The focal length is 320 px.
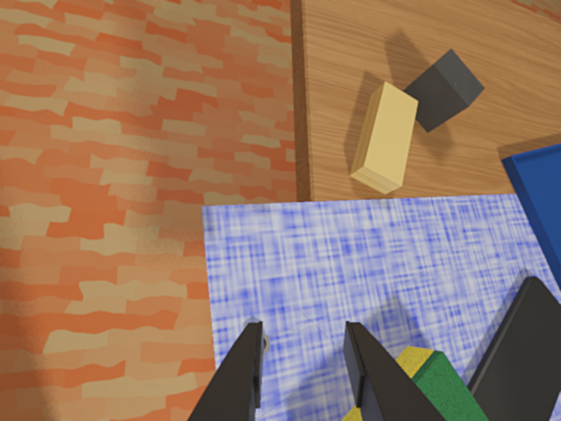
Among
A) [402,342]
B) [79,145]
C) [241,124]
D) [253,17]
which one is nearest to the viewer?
[402,342]

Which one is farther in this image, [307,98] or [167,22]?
[167,22]

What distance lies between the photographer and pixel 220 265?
0.20 meters

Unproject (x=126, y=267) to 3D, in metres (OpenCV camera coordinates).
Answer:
(-0.381, 0.140, 0.802)

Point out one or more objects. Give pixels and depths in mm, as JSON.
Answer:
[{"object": "block", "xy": [385, 139], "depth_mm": 248}, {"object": "phone", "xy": [522, 359], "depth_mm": 252}]

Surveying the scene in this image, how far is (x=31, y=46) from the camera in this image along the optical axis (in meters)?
0.86

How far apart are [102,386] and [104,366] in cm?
4.1

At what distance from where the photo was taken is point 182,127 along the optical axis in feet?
3.13

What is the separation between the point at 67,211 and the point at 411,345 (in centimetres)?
83.4

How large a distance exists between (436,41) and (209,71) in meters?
0.85

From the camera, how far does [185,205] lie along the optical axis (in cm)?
89.5

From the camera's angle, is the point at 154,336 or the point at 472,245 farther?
the point at 154,336

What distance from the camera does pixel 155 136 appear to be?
91.8cm

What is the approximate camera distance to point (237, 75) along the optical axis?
1.07m

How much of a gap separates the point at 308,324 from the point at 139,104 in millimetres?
915

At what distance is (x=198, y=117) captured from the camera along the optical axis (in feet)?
3.22

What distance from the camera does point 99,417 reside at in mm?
704

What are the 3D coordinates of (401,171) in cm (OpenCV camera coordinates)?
(9.2, -3.0, 24.5)
